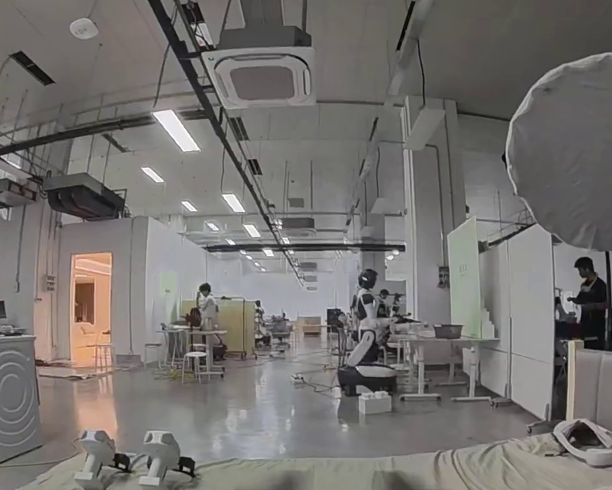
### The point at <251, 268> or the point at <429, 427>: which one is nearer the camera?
the point at <429, 427>

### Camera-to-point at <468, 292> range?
420 centimeters

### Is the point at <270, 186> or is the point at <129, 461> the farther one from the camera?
the point at <270, 186>

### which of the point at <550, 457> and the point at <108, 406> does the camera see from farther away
the point at <108, 406>

